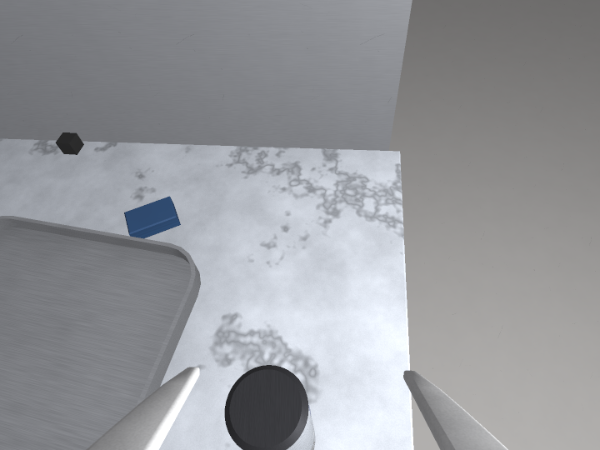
(1) How far is the surface at (45,360) from the can located at (269,411)? Reply in plain English.
Solution: ~29.3 centimeters
(2) How far back from the lens is the tray located at (83,328)? Reply in plain English.
Solution: I'd say 42.9 centimeters.
(3) Tell me the distance between the camera and the can located at (269,411). Reply in plain English.
Solution: About 24.7 centimeters from the camera.
